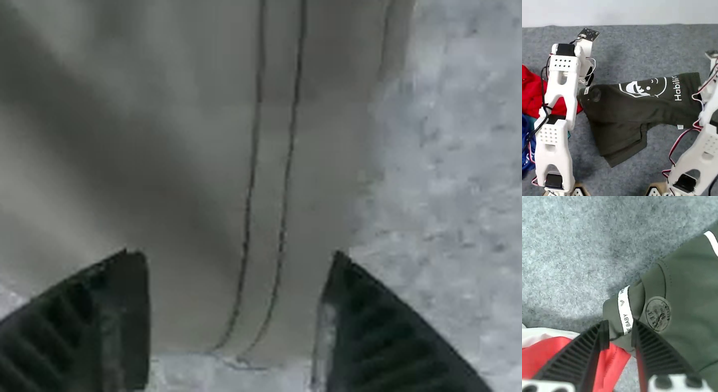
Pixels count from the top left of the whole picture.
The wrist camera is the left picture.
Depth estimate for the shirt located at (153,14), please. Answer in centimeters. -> 16.0 centimeters
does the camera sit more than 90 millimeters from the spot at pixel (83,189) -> yes
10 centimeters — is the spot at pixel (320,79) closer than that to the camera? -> no
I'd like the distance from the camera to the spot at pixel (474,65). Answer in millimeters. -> 163 millimeters
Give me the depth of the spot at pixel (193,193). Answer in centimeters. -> 16.8 centimeters
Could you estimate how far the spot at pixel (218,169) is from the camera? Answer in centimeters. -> 16.6 centimeters
